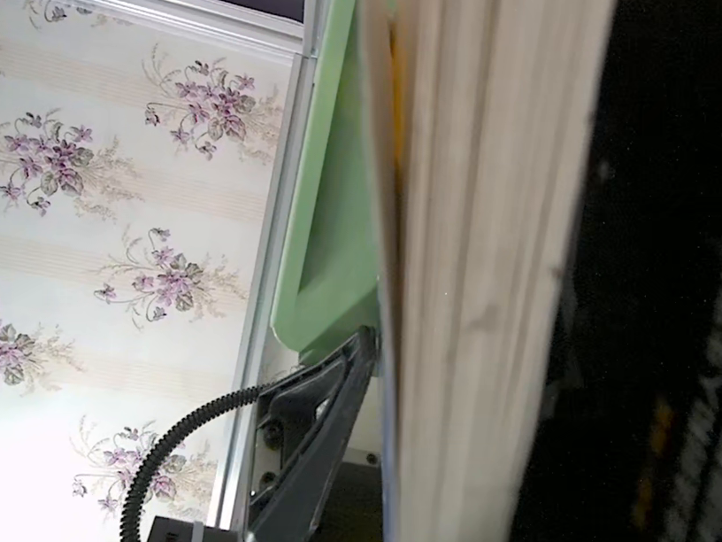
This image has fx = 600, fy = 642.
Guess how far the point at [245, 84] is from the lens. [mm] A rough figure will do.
804

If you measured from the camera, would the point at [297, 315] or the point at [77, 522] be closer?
point at [297, 315]

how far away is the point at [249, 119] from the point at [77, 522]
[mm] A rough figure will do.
534

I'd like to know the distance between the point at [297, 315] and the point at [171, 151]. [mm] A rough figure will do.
603

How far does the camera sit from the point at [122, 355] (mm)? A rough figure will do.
816

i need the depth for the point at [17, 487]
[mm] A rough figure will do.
810

